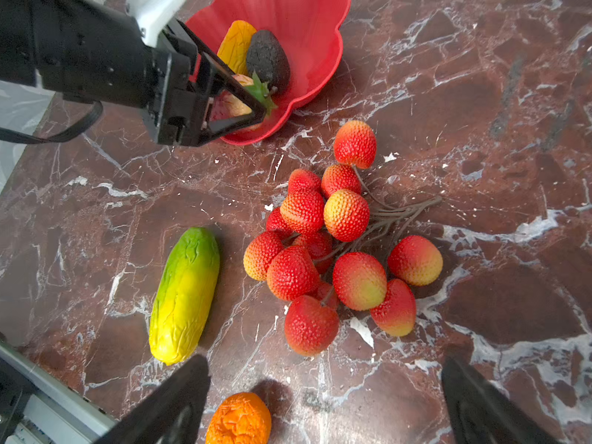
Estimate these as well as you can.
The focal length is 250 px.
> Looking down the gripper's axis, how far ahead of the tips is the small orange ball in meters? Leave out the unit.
0.049
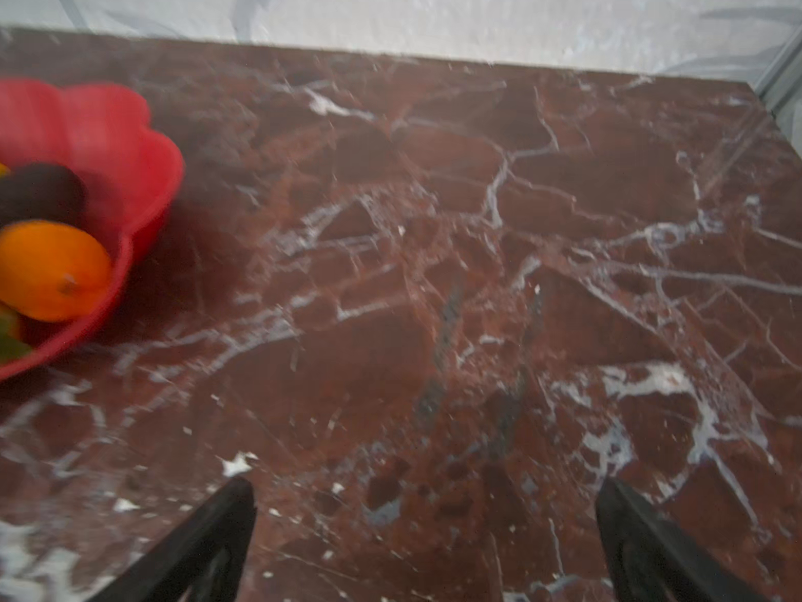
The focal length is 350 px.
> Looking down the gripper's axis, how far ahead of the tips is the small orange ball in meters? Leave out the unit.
0.106
